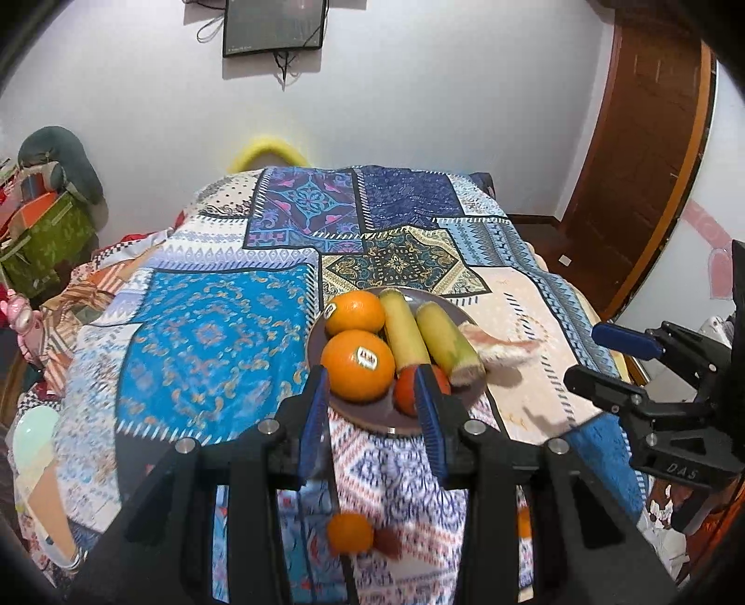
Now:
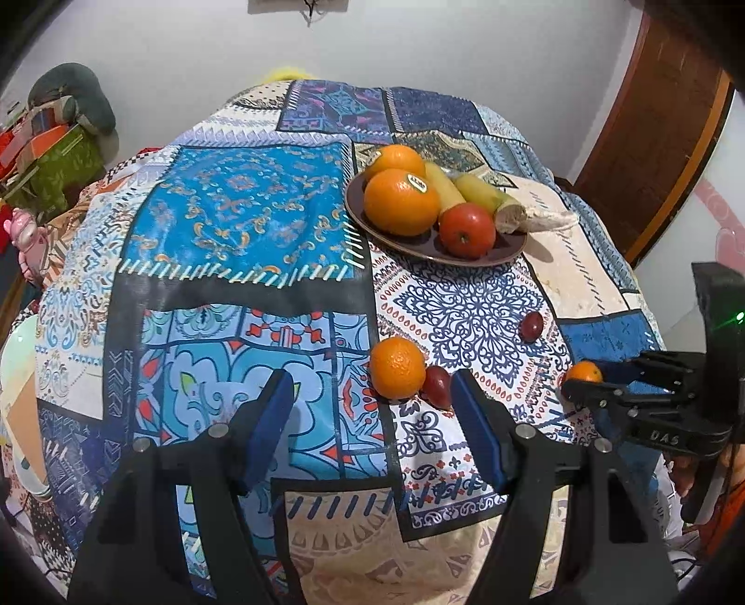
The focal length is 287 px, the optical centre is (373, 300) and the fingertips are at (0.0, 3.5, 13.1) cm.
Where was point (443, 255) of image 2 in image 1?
[399, 417]
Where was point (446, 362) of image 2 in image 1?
[395, 520]
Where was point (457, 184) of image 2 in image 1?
[419, 323]
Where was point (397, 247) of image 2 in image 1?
[352, 419]
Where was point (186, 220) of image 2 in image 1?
[164, 388]
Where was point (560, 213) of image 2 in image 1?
[525, 347]
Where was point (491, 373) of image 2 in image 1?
[438, 523]
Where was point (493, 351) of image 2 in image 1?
[442, 503]
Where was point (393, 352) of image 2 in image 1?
[345, 526]
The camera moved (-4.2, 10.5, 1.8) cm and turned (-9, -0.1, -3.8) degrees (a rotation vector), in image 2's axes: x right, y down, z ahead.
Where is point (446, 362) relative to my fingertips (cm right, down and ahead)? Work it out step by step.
In image 1: (395, 520)
Lens distortion: too large to triangulate
Depth ≈ 18.7 cm
Right of the camera ≈ 4.9 cm
Down from the camera ≈ 4.3 cm
Offset = (right, down, depth) − fingertips = (4.9, 4.3, 18.7) − (0.0, 3.5, 13.1) = (4.9, 0.8, 5.6) cm
Between the fingers? no
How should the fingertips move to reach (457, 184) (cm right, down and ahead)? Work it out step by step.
In image 1: (419, 323)
Lens distortion: too large to triangulate
Depth ≈ 28.6 cm
Right of the camera ≈ 9.2 cm
Down from the camera ≈ -12.7 cm
Offset = (right, down, depth) − fingertips = (9.2, -12.7, 28.6) − (0.0, 3.5, 13.1) = (9.2, -16.2, 15.5) cm
Between the fingers? no
